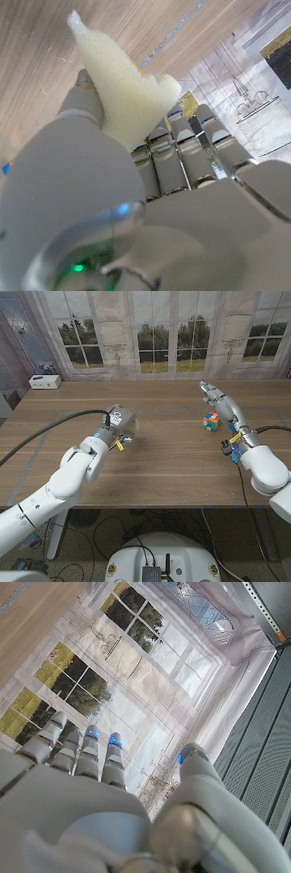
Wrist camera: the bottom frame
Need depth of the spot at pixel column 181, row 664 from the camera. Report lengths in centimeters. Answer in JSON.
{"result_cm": 81.1}
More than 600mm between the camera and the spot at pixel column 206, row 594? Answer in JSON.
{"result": true}
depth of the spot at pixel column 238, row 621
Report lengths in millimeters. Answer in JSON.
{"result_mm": 972}
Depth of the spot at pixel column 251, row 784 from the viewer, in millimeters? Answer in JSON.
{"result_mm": 1557}
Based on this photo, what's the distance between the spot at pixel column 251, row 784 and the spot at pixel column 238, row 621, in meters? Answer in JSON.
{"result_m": 1.102}
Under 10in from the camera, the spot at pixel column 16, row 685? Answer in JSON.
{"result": false}
